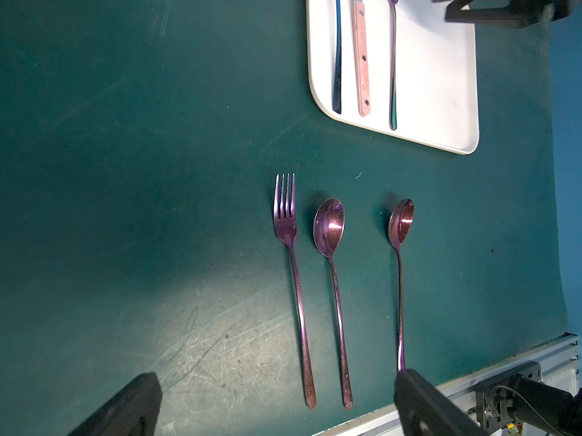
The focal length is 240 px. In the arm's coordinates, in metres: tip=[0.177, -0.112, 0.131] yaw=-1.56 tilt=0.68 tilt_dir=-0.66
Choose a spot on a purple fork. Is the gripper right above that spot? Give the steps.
Purple fork: at (283, 205)
Spot straight below the gripper: (213, 299)
Gap right in the picture ≈ 0.065 m
Gap up in the picture ≈ 0.077 m
Picture right, in the arm's axes = (cos(yaw), sin(yaw)) = (cos(-1.56), sin(-1.56)) = (0.011, -1.000)
Picture up, in the arm's axes = (-sin(yaw), cos(yaw)) = (1.000, 0.011)
Move = gap right · picture right + gap up · picture up = 0.065 · (0.011, -1.000) + 0.077 · (1.000, 0.011) = (0.078, -0.064) m
Goal = tip + move = (0.177, -0.112) + (0.078, -0.064) = (0.255, -0.176) m
Length of the move = √(0.078² + (-0.064)²) = 0.101 m
Lined up (within 0.02 m)? 0.101 ≥ 0.02, so no
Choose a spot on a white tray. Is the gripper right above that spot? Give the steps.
White tray: at (436, 50)
Spot straight below the gripper: (213, 299)
Gap right in the picture ≈ 0.301 m
Gap up in the picture ≈ 0.292 m
Picture right, in the arm's axes = (cos(yaw), sin(yaw)) = (cos(-1.56), sin(-1.56)) = (0.011, -1.000)
Picture up, in the arm's axes = (-sin(yaw), cos(yaw)) = (1.000, 0.011)
Move = gap right · picture right + gap up · picture up = 0.301 · (0.011, -1.000) + 0.292 · (1.000, 0.011) = (0.295, -0.298) m
Goal = tip + move = (0.177, -0.112) + (0.295, -0.298) = (0.472, -0.410) m
Length of the move = √(0.295² + (-0.298)²) = 0.419 m
Lined up (within 0.02 m)? 0.419 ≥ 0.02, so no
